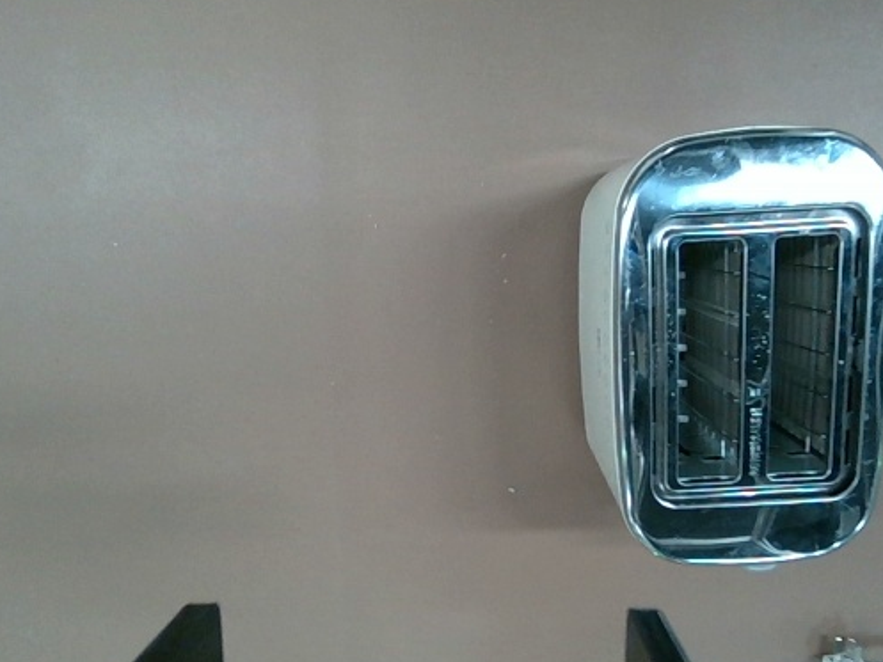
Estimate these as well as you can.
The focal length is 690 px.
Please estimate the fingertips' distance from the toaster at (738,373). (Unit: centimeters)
That's about 27.8 cm.

